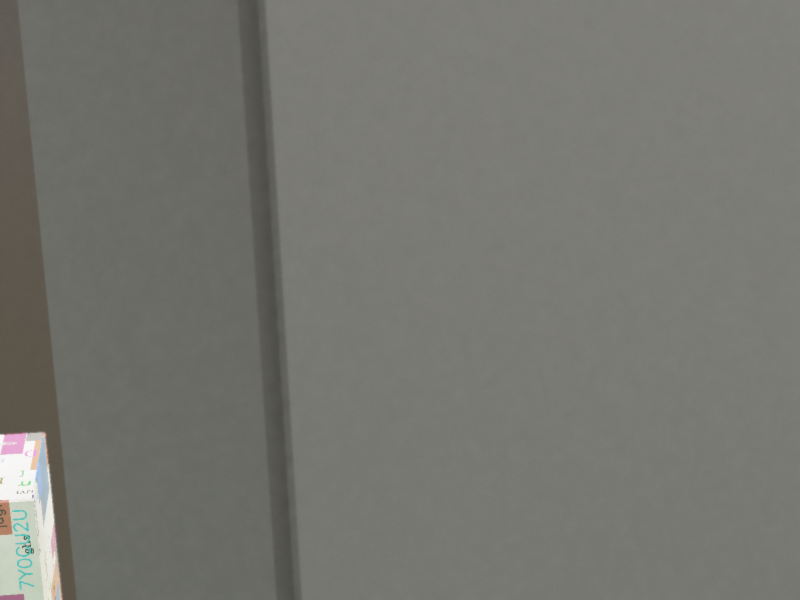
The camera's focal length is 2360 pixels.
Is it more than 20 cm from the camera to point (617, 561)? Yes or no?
yes
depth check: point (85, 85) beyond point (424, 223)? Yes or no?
yes
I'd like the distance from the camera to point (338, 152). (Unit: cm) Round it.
41 cm
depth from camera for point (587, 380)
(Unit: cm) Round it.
44 cm
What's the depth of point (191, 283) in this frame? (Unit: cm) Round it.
47 cm
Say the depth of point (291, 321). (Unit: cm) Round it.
42 cm
